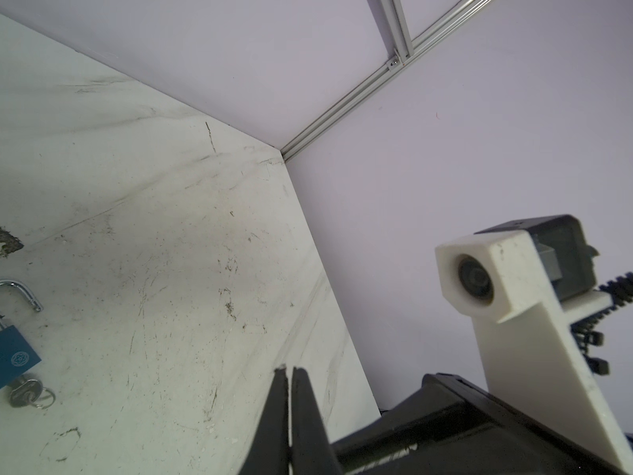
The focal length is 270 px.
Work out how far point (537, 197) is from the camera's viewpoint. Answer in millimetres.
Approx. 574 millimetres.
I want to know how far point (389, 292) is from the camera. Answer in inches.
Approx. 27.7 inches.
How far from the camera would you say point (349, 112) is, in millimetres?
Approx. 746 millimetres.
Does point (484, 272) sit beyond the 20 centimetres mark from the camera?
No.
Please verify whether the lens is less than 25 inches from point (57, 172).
Yes.
